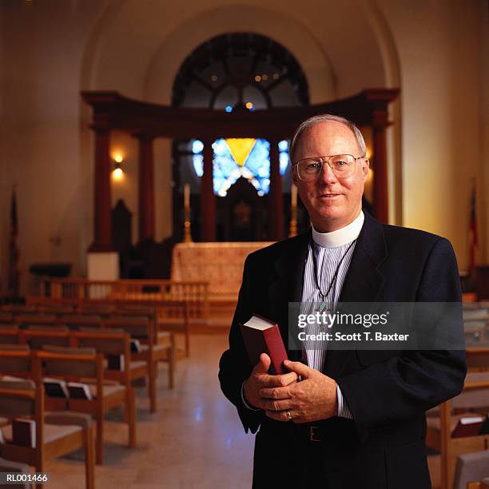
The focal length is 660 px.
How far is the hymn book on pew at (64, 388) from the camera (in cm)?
460.2
